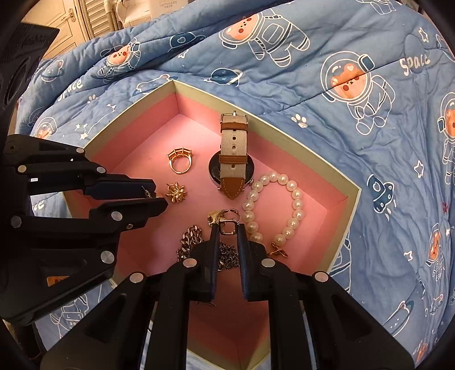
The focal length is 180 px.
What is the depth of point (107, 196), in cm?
10.4
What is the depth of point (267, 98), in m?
0.200
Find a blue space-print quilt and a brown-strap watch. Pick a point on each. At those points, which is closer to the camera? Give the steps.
Blue space-print quilt: at (357, 78), depth ≈ 13.3 cm
Brown-strap watch: at (234, 125), depth ≈ 10.7 cm
Depths: 10.7 < 13.3
Closer: brown-strap watch
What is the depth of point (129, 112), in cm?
13.3
